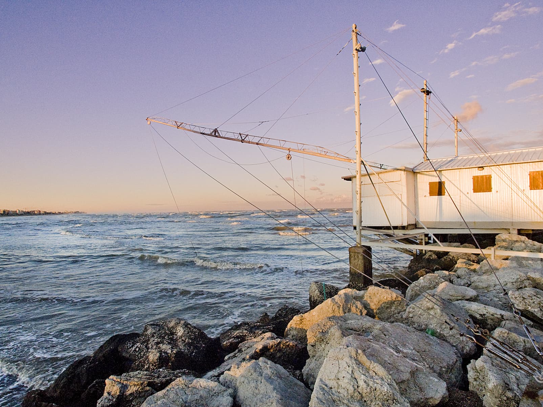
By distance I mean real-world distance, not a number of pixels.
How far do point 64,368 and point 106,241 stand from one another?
3526 cm

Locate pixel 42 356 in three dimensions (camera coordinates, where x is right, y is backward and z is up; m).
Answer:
(-6.16, -8.74, -4.13)

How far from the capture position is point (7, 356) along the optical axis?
873 cm

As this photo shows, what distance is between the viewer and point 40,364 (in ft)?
27.4

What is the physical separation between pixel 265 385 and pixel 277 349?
6.49 feet

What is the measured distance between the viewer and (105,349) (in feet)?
25.1

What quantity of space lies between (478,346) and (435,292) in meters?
2.29

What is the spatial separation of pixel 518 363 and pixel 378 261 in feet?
58.8

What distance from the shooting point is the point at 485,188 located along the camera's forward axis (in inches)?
637

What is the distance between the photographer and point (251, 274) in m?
19.8

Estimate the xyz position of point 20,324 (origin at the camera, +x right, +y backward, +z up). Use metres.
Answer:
(-8.71, -11.27, -4.19)

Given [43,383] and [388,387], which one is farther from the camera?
[43,383]

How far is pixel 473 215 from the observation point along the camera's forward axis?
54.3 feet

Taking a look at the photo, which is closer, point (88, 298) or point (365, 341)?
point (365, 341)

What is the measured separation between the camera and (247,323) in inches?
368

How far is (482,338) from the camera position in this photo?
611 cm

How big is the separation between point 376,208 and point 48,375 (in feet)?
51.9

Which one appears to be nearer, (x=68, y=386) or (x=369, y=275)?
(x=68, y=386)

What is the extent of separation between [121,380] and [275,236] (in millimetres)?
36818

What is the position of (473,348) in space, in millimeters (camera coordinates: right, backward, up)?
(3598, -5753, -2583)

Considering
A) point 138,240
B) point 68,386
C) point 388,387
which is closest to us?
point 388,387

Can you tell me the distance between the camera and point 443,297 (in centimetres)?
770

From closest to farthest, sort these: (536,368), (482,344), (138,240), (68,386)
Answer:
(536,368)
(482,344)
(68,386)
(138,240)
